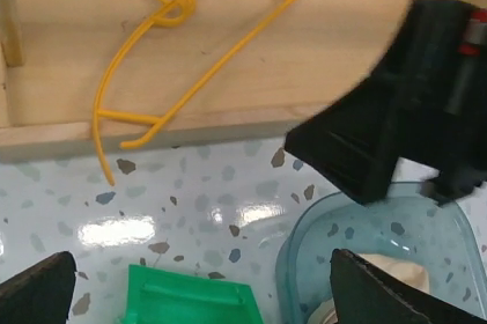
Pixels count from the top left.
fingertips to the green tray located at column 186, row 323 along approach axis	0.111 m
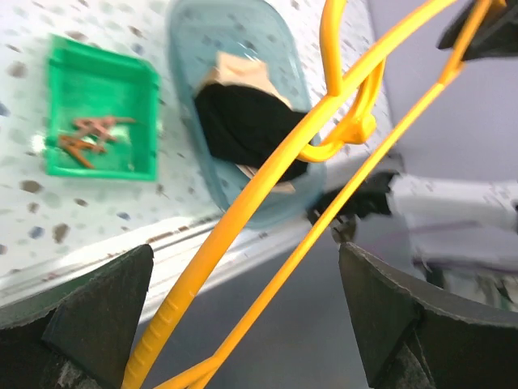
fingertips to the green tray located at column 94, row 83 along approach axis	0.329 m
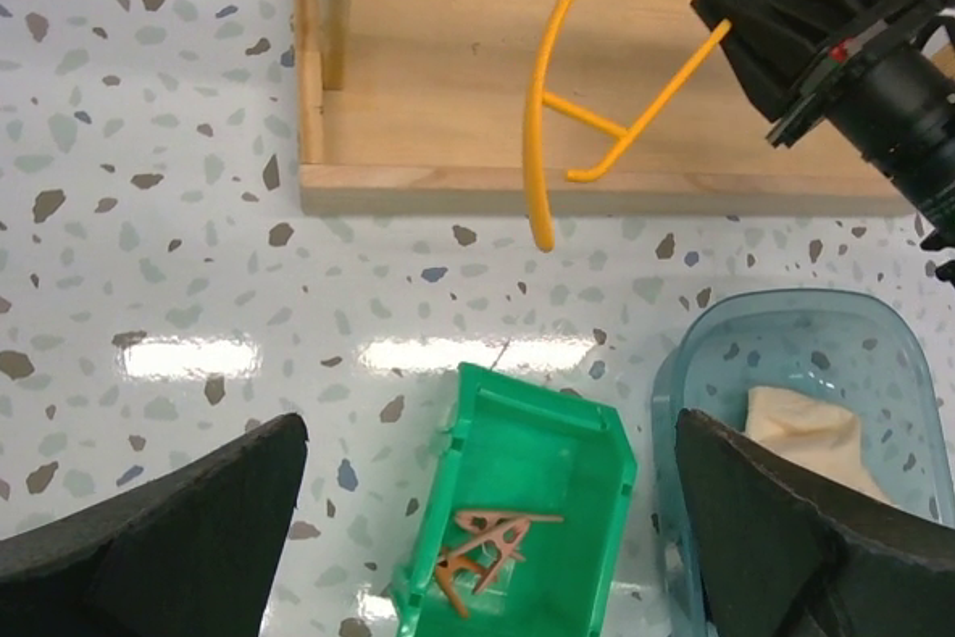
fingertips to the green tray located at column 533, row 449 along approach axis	0.154 m
